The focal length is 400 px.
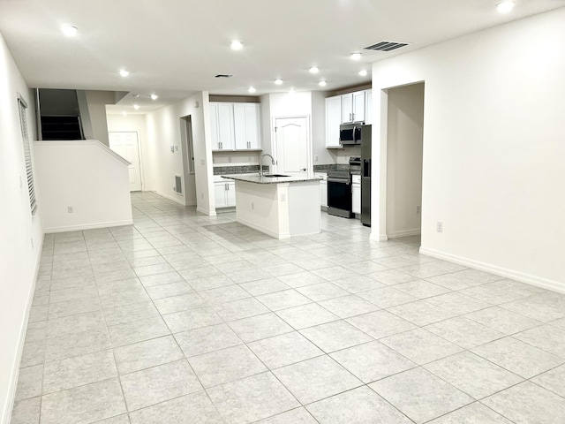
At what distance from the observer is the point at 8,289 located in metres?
2.60

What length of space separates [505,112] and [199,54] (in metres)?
3.40

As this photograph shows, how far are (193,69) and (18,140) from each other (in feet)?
7.82

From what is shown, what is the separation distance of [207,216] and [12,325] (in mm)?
5695

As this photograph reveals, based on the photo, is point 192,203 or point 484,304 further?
point 192,203

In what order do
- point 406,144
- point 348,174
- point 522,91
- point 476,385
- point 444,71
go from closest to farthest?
1. point 476,385
2. point 522,91
3. point 444,71
4. point 406,144
5. point 348,174

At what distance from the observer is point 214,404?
7.19 feet

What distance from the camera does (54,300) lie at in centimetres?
383

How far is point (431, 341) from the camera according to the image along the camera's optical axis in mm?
2814

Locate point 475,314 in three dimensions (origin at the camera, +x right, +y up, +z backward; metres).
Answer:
(1.55, -0.82, -3.24)

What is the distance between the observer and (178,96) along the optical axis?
877 cm

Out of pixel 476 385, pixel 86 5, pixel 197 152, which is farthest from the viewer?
pixel 197 152

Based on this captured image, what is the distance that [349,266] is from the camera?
4.62m

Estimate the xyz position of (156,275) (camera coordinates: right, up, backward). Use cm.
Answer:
(-141, -71, -452)

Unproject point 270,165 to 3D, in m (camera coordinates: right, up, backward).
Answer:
(-0.26, 1.02, -8.89)

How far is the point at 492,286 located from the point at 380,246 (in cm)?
182

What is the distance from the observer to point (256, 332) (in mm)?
3041

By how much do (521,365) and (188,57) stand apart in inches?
181

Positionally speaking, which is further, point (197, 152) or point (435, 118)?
point (197, 152)

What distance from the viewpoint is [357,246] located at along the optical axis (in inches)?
216

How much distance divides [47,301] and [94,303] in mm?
471

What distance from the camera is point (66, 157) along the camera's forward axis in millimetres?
7062

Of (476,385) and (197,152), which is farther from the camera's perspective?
(197,152)
